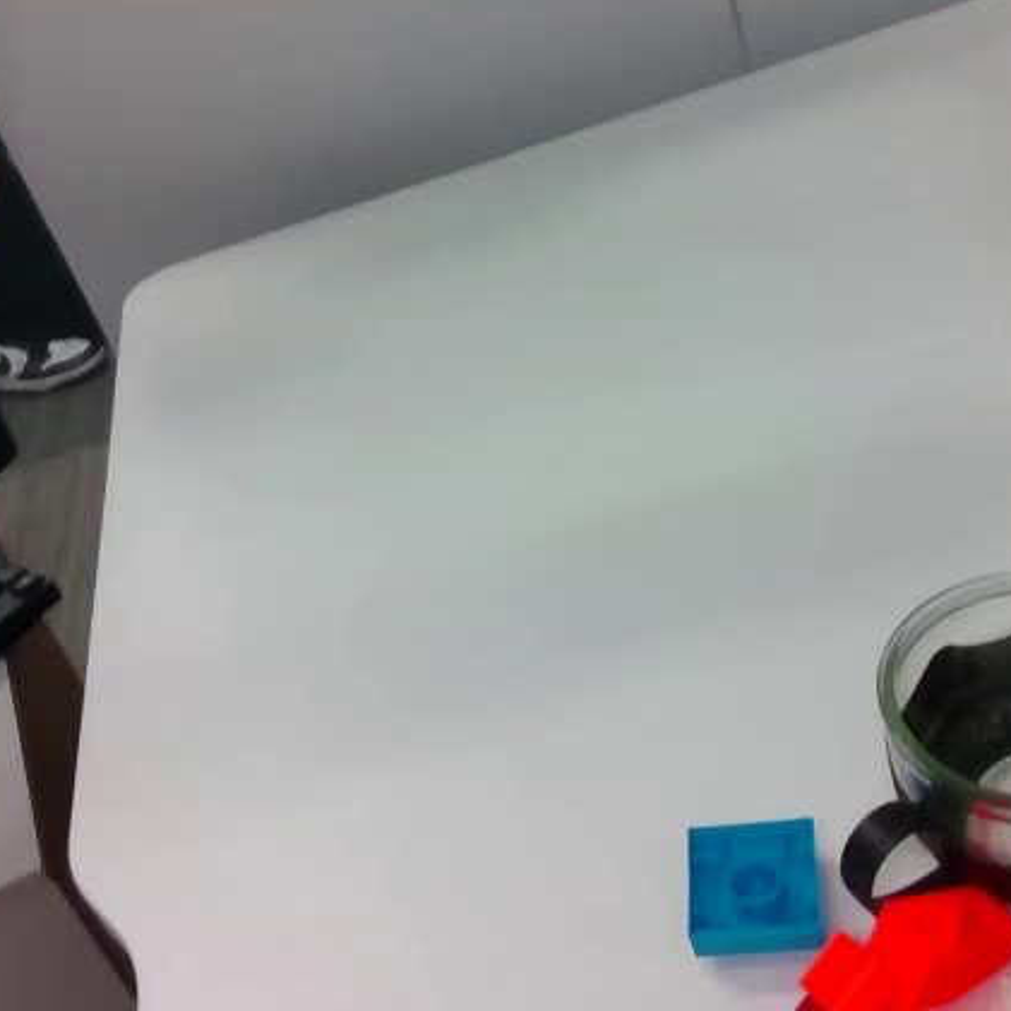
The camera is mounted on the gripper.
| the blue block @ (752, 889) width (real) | 3.2 centimetres |
